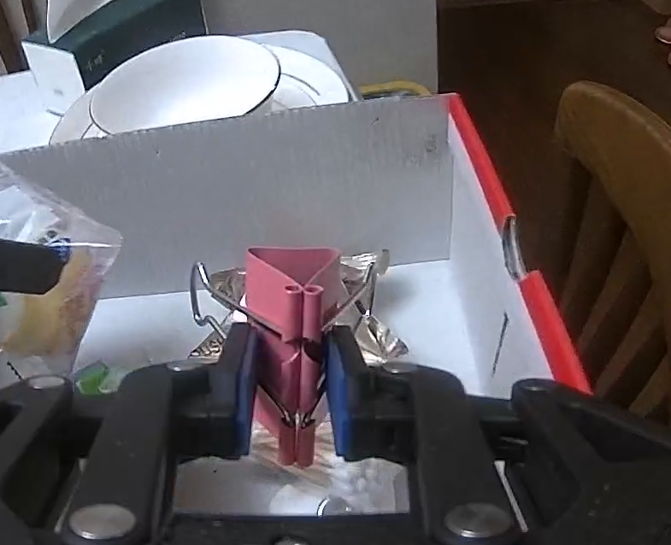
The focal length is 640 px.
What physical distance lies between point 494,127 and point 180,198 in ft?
5.117

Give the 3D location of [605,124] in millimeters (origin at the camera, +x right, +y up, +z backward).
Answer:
(198, 102, -425)

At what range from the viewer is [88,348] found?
0.331m

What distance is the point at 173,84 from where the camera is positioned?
386 millimetres

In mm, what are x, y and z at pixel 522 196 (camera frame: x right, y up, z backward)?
(463, 178, -1521)

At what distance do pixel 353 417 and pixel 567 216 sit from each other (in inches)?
18.65

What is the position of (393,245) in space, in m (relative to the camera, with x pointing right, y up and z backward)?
(0.031, 0.014, -0.343)

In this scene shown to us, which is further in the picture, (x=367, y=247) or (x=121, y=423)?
(x=367, y=247)

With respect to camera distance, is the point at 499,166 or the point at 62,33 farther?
the point at 499,166

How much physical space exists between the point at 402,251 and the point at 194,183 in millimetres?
118

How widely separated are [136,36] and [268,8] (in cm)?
80.5

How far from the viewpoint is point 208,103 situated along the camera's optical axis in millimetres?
383

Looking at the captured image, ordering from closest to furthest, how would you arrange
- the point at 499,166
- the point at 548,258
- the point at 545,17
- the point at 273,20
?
1. the point at 548,258
2. the point at 273,20
3. the point at 499,166
4. the point at 545,17

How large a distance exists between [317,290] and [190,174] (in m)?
0.190

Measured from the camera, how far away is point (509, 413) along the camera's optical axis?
9.2cm

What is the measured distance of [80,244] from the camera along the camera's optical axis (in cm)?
22.6

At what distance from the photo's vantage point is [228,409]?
0.095 meters

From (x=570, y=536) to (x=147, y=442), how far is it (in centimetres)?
4.9

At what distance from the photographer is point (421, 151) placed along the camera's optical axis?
302 millimetres

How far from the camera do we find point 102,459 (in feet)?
0.226

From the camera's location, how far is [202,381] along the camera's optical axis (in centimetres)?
9.9

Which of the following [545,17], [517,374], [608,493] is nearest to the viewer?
[608,493]

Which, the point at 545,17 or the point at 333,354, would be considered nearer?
the point at 333,354
